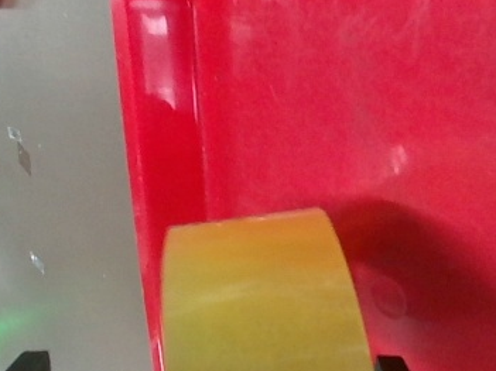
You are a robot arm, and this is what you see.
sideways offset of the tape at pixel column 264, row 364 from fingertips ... Right: 1.3 centimeters
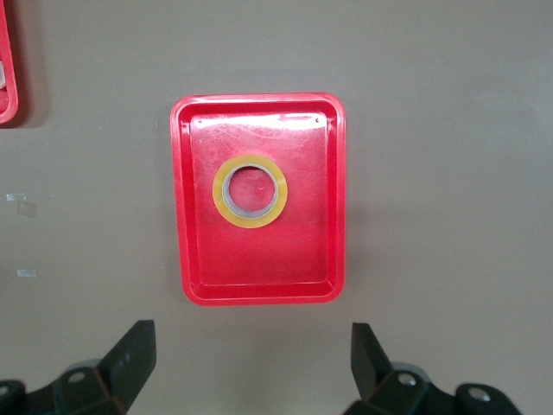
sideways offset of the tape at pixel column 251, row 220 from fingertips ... Left: 2.6 centimeters
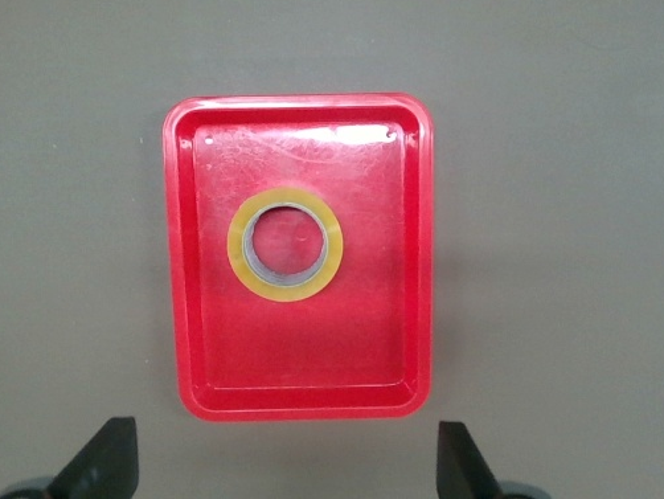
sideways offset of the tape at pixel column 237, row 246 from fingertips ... Left: 7.1 centimeters
